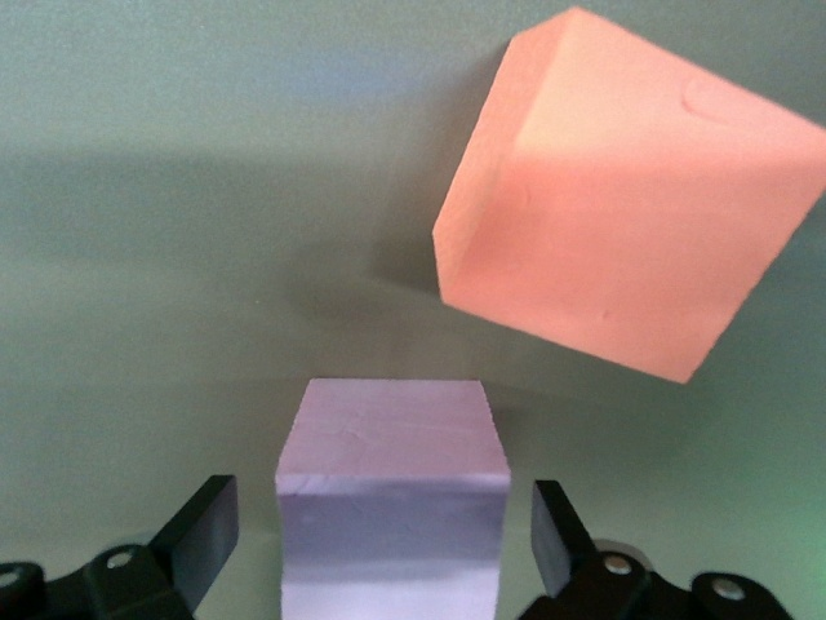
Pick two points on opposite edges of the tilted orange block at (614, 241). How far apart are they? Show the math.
Real size ≈ 5.8 cm
Opposite edges: (571, 347), (689, 62)
Size in pixels = √((689 − 571)² + (347 − 62)²) = 308 px
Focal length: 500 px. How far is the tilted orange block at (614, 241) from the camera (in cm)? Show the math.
Depth = focal length × real size ÷ size in pixels = 500 × 5.8 ÷ 308 = 9.4 cm
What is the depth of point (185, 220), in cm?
15.6
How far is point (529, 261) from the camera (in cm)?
10.2
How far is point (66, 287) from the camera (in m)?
0.16
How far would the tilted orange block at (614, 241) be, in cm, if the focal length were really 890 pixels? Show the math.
Depth = focal length × real size ÷ size in pixels = 890 × 5.8 ÷ 308 = 16.8 cm
